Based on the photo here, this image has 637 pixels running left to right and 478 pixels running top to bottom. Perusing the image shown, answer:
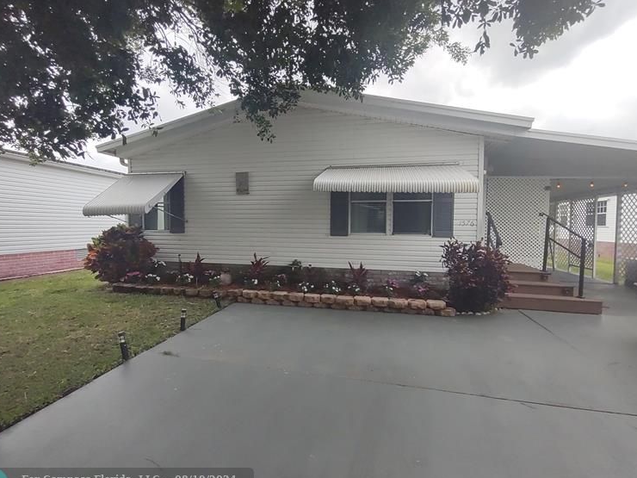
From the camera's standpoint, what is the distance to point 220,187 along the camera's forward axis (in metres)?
7.96

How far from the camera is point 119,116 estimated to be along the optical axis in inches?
159

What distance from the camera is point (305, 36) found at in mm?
3950

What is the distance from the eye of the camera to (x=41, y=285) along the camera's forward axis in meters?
8.24

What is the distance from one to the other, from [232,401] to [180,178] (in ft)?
22.1

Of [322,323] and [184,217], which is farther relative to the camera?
[184,217]

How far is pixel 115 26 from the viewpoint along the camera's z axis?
3508mm

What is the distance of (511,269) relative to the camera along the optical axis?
7146 millimetres

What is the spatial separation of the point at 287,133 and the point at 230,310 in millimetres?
4554

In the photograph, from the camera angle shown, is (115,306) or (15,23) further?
(115,306)

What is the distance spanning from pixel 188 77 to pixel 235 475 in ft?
17.2

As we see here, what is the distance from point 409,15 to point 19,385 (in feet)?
20.0

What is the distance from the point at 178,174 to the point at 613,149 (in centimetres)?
1024

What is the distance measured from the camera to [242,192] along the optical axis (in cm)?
780

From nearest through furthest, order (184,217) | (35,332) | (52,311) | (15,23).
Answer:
(15,23)
(35,332)
(52,311)
(184,217)

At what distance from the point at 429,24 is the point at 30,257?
13077mm

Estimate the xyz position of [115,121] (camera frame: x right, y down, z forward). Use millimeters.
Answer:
(-2773, -1605, 4007)

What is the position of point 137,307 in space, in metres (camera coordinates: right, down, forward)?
(-3.86, 1.46, 6.16)

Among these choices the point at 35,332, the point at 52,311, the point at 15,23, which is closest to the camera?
the point at 15,23

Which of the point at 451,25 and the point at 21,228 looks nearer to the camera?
the point at 451,25

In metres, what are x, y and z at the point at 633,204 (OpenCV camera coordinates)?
(8.98, -0.97, 8.31)

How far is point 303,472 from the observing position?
206cm

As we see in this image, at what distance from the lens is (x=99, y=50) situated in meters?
3.61
